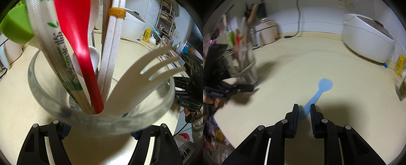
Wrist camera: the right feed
**Question:** Need the closer of point column 267, row 87 and point column 265, row 63 to the camera. Tell me briefly.
**Answer:** Point column 267, row 87, I think.

**Question:** Looking at this photo, what's the depth of the blue fork at column 317, row 95? A rough figure will do. Tell me briefly.
**Answer:** About 15 cm from the camera.

**Question:** Less than 10 cm between the lens and point column 346, row 96? (yes/no)
**Answer:** No.

